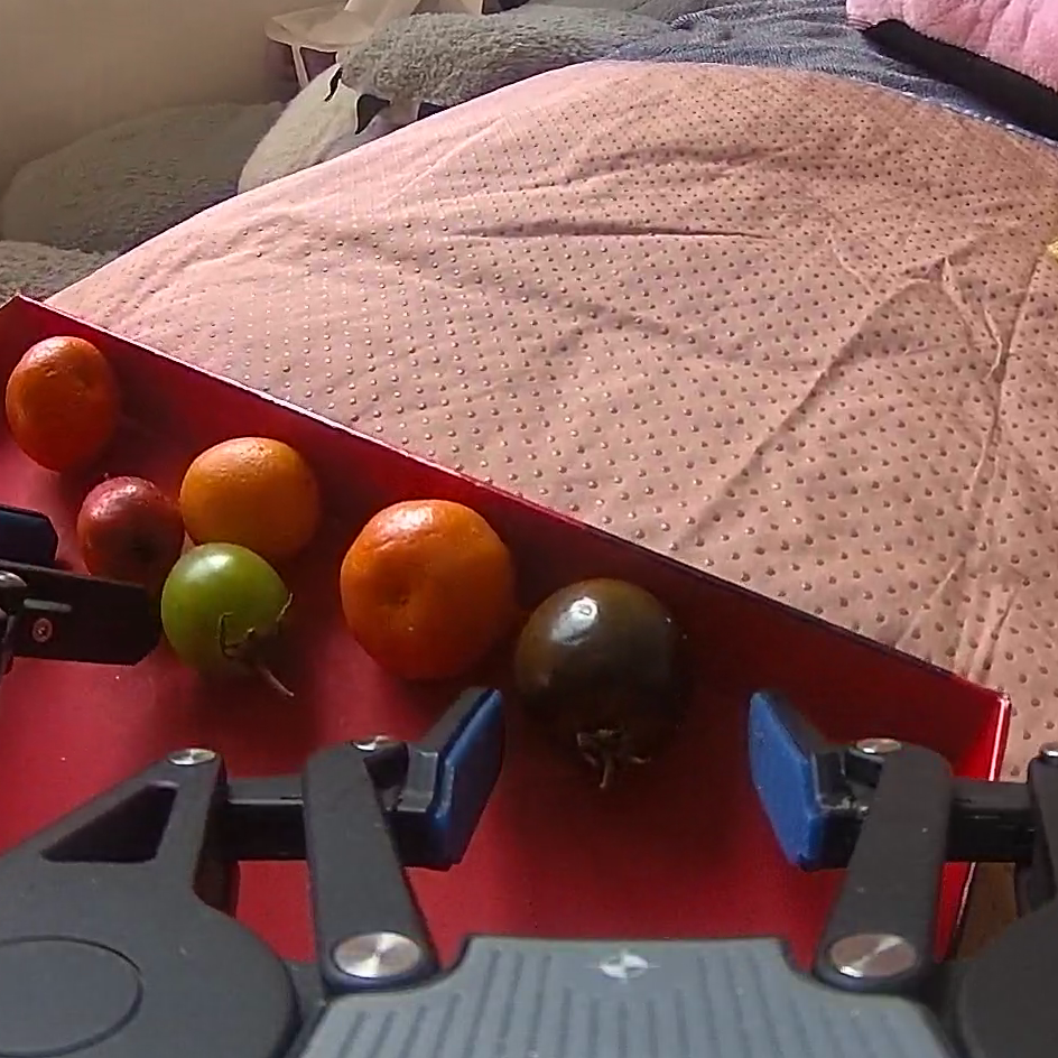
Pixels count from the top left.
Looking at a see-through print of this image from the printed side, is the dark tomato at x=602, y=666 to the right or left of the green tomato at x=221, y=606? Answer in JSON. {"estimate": "right"}
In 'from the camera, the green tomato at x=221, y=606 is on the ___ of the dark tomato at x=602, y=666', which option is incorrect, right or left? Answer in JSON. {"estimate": "right"}
